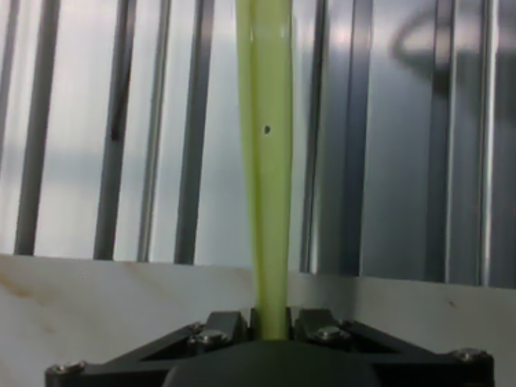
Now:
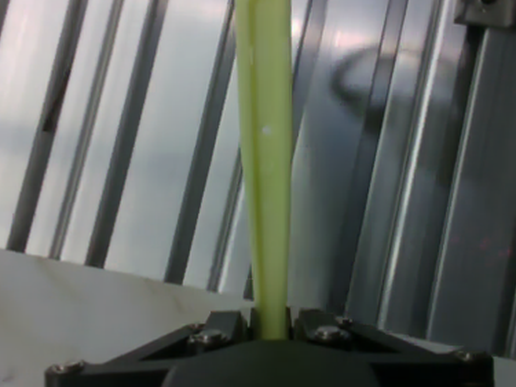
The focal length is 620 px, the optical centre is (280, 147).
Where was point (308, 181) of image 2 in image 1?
[385, 152]
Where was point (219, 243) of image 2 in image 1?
[304, 227]
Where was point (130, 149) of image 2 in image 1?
[200, 147]
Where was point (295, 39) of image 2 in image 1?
[349, 13]
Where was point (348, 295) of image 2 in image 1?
[444, 262]
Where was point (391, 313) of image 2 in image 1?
[491, 274]
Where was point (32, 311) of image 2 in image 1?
[127, 322]
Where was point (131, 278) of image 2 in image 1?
[221, 275]
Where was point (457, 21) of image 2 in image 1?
out of view
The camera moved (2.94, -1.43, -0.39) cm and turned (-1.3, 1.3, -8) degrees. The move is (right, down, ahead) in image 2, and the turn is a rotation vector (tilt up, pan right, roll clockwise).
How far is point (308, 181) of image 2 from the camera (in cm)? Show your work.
In image 1: (385, 152)
Lens distortion: small
With the camera's turn undone = (385, 152) rotated by (1.3, -1.3, 8) degrees = (370, 152)
Parallax in x = 370 - 308 = 62 px
Pixels from centre = 370 - 280 = 90 px
Depth = (focal length * move right - pixels from centre * move ahead) / parallax = (620 * 2.94 - 90 * (-0.39)) / 62 = (1822.8 - (-35.1)) / 62 = 1857.9 / 62 = 30.0 cm
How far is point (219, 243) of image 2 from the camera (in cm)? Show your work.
In image 1: (304, 227)
Lens distortion: small
With the camera's turn undone = (304, 227) rotated by (1.3, -1.3, 8) degrees = (280, 214)
Parallax in x = 280 - 219 = 61 px
Pixels from centre = 280 - 280 = 0 px
Depth = (focal length * move right - pixels from centre * move ahead) / parallax = (620 * 2.94 - 0 * (-0.39)) / 61 = (1822.8 - 0) / 61 = 1822.8 / 61 = 29.9 cm
